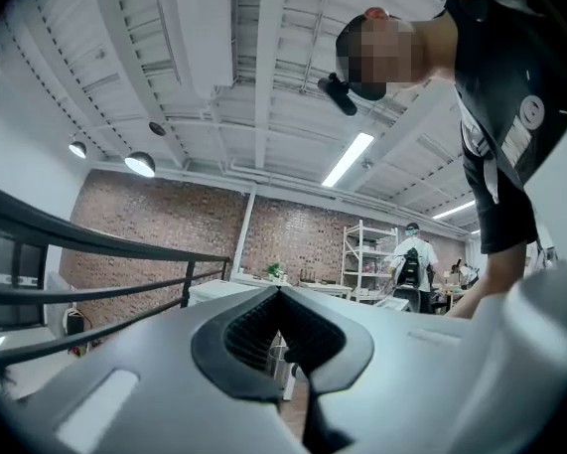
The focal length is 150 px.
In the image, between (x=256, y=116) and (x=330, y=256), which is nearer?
(x=256, y=116)

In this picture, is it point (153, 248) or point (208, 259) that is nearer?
point (153, 248)

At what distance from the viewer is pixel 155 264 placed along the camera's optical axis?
2425mm

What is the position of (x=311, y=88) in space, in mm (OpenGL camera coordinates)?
(359, 1672, -1403)

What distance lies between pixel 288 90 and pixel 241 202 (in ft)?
7.156

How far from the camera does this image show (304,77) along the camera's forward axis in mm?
1274

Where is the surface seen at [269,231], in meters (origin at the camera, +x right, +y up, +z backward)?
(-0.278, -0.101, -3.004)

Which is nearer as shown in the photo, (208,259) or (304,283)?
(208,259)

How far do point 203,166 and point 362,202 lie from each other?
381.6 centimetres

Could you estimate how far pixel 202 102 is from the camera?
5.289ft

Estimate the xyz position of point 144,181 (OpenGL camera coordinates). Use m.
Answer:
(-3.342, 1.055, -2.705)

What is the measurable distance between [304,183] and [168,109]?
2.778 metres

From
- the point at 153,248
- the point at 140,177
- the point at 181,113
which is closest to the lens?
the point at 153,248

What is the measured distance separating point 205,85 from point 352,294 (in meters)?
3.897

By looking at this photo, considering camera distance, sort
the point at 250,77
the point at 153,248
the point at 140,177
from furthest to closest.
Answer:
the point at 140,177
the point at 250,77
the point at 153,248

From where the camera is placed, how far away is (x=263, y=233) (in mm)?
2978

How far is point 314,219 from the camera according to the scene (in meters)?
3.199

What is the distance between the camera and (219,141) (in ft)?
6.769

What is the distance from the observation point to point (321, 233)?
124.19 inches

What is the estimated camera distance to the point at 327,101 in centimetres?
154.6

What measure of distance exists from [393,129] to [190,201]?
150.40 inches

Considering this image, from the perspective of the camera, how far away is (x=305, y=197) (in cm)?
324.2

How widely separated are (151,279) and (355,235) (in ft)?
14.289
